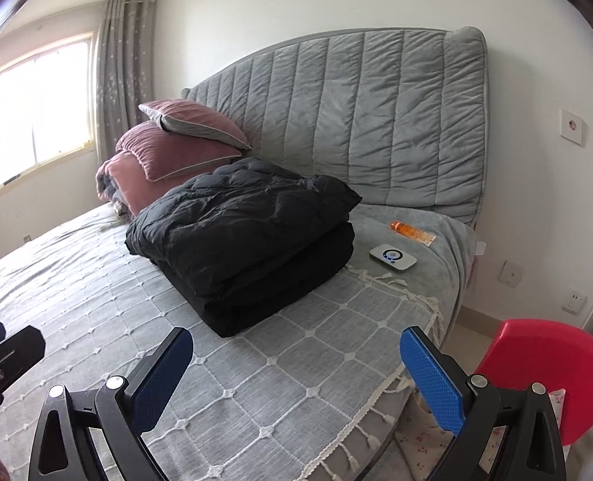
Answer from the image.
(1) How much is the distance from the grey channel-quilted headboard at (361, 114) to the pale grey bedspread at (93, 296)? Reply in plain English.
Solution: I get 84.3 centimeters.
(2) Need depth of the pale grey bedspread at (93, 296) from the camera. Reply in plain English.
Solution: Estimated at 40.7 centimeters.
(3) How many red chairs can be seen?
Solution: There is one red chair.
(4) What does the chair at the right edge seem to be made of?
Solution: It seems to be made of plastic.
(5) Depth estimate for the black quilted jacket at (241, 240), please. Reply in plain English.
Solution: Roughly 26.9 centimeters.
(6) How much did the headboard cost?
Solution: Can't tell from the photo.
